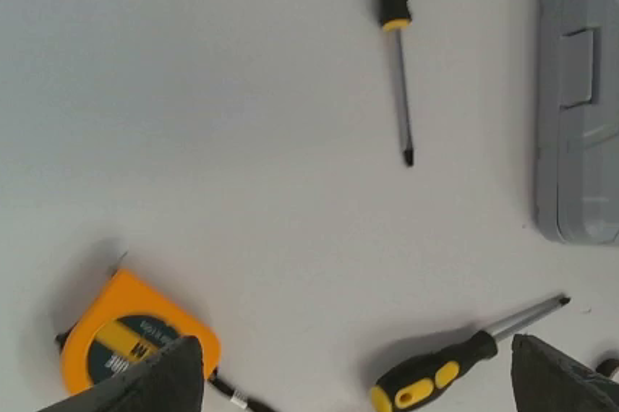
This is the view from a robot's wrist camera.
[request] If the tape measure at pixel column 130, row 323 shifted slightly right in the frame, would the horizontal distance between the tape measure at pixel column 130, row 323 and the black-and-orange screwdriver at pixel column 423, row 378 shrink?
[reply] yes
[request] Which word wrongly describes where the black-and-orange screwdriver at pixel column 423, row 378 is relative to the tape measure at pixel column 130, row 323, right or left?
[reply] left
